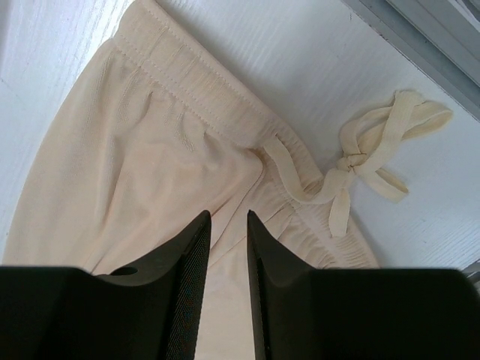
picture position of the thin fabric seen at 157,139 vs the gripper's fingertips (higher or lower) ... higher
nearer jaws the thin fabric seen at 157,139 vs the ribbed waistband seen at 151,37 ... the thin fabric
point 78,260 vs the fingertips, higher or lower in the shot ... lower
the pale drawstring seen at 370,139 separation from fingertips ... 12.4cm
